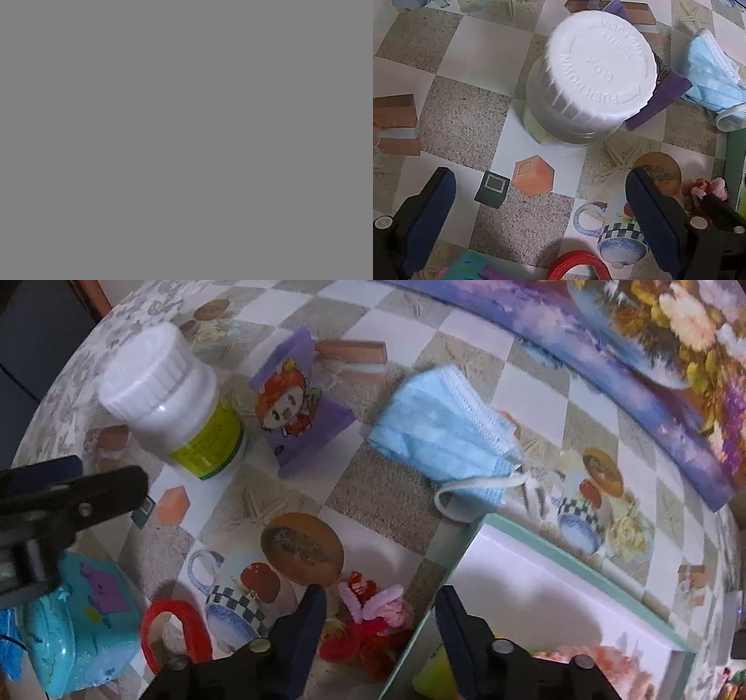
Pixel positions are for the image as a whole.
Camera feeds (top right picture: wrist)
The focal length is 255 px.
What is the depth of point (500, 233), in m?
0.17
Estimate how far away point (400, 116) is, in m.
0.18
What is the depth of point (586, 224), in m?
0.17
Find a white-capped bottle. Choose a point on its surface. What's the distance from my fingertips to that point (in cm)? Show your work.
Where the fingertips would meet: pixel (538, 169), depth ≈ 13.1 cm
White-capped bottle: pixel (598, 71), depth ≈ 9.8 cm
Ahead = object depth - fingertip depth = 9.8 - 13.1 = -3.3 cm
Right of the fingertips ≈ 2.4 cm
Down from the fingertips ≈ -4.7 cm
Total distance = √(ahead² + right² + down²) = √((-3.3)² + 2.4² + (-4.7)²) = 6.2 cm
